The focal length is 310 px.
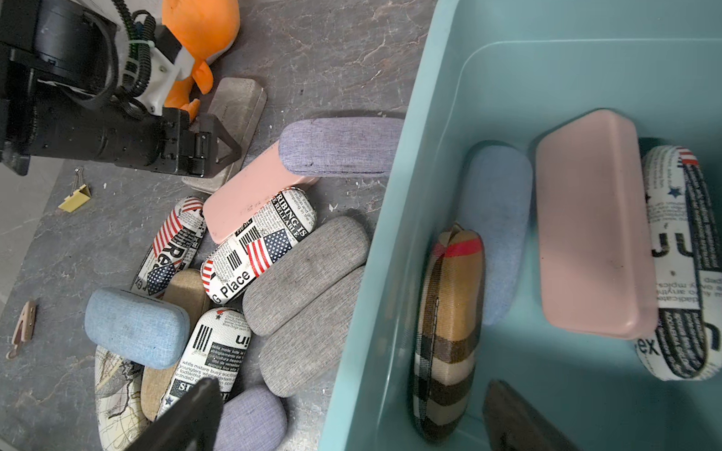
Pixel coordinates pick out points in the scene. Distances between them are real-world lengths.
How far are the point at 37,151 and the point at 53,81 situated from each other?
0.171 feet

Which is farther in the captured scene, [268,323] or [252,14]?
[252,14]

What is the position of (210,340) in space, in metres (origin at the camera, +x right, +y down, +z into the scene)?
(-0.160, 0.113, 0.327)

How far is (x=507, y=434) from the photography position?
0.08 metres

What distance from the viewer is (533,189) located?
0.956 ft

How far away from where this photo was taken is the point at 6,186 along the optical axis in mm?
553

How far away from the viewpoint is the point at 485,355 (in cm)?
28.5

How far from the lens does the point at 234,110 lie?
0.43m

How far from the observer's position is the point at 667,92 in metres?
0.22

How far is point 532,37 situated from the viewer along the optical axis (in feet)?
0.70

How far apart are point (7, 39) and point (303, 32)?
0.35 meters

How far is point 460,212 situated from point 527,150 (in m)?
0.10

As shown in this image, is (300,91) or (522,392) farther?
(300,91)

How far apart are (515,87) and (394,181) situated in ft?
0.52

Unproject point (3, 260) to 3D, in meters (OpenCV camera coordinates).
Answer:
(-0.673, 0.061, 0.566)

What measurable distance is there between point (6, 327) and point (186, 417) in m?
0.72

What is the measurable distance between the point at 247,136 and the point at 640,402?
19.47 inches

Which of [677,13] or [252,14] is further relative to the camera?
[252,14]

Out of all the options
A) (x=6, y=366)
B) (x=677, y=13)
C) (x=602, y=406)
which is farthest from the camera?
(x=6, y=366)

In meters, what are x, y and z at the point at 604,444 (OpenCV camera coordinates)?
(0.190, 0.159, 0.247)

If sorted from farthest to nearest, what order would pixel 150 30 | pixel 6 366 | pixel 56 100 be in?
pixel 6 366, pixel 150 30, pixel 56 100

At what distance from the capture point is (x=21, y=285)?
0.53m

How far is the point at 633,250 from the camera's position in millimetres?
212
